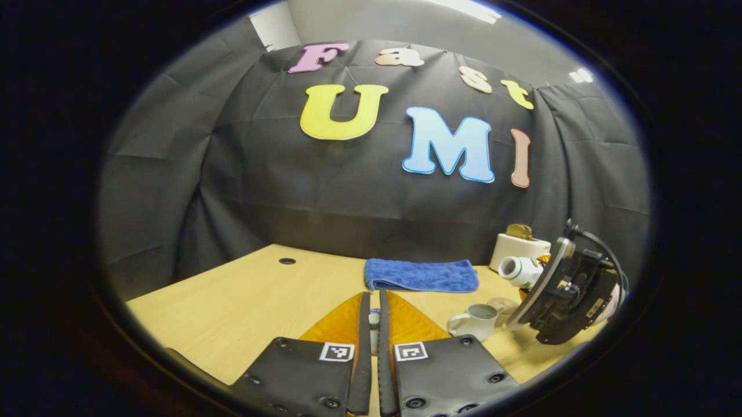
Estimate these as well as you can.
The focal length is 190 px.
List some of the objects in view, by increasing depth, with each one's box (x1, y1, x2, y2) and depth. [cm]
white mug: [447, 303, 500, 342], 21.8 cm
blue towel: [365, 259, 479, 292], 51.4 cm
white tissue box: [489, 233, 551, 272], 58.6 cm
yellow letter U: [300, 85, 388, 140], 60.5 cm
blue letter M: [402, 107, 495, 182], 64.7 cm

